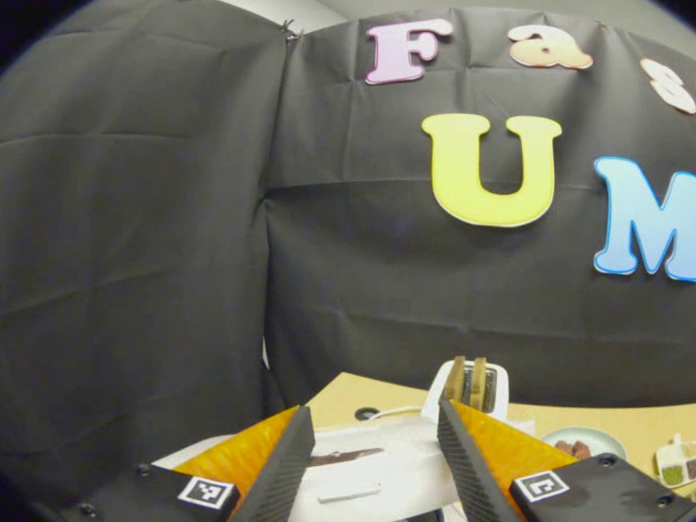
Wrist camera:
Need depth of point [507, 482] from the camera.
6.1 centimeters
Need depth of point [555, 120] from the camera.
57.7 centimeters
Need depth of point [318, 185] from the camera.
89.7 centimeters
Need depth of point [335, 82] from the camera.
87.0 centimeters
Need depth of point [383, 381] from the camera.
83.3 centimeters
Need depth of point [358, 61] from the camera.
82.9 centimeters
